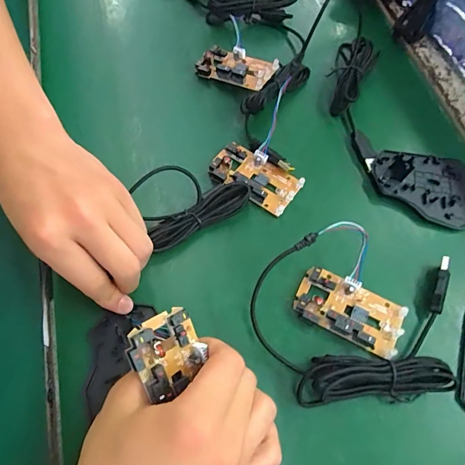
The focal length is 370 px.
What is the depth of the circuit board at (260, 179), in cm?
32.8
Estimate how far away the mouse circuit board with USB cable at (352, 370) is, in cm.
26.3
